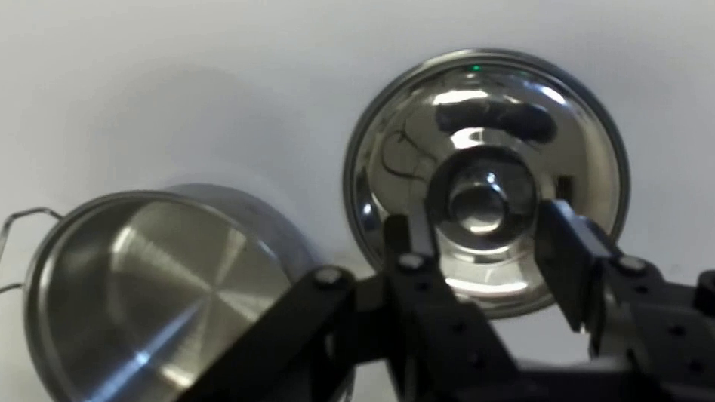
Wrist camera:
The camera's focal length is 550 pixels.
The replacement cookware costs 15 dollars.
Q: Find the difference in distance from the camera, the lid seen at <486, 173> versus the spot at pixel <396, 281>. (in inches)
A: approximately 2.0 inches
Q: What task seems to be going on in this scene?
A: putting a lid on a pot
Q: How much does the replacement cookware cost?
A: 15 dollars
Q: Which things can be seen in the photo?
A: metal pot, metal lid, black gripper, white surface
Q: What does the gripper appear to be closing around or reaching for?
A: the lid's knob
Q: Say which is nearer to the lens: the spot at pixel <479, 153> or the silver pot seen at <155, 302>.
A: the spot at pixel <479, 153>
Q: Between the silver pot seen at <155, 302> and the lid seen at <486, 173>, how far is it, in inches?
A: approximately 5.2 inches
